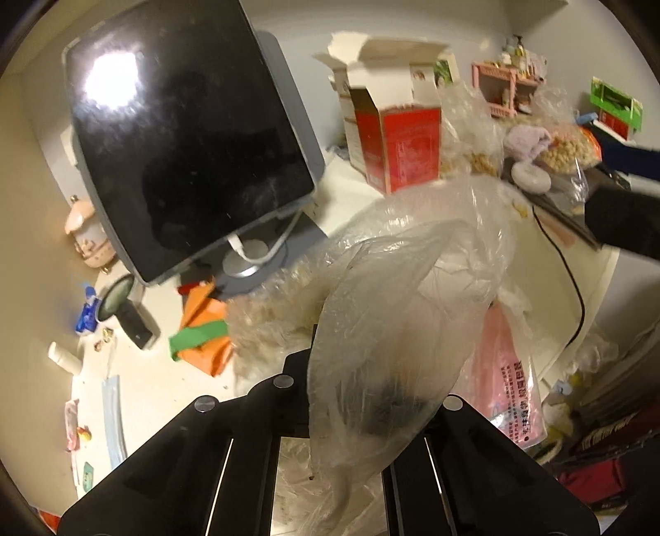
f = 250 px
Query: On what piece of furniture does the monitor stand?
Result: Desk
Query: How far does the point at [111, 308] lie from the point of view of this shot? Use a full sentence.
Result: The point at [111, 308] lies at roughly 28.2 centimeters from the camera.
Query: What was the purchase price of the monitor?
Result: The price of the monitor cannot be determined from the photo.
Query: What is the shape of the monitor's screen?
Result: The monitor's screen is rectangular.
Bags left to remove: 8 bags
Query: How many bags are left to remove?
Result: 8 bags
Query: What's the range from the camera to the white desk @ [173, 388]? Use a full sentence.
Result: The image puts the white desk @ [173, 388] at a depth of 20.7 centimeters.
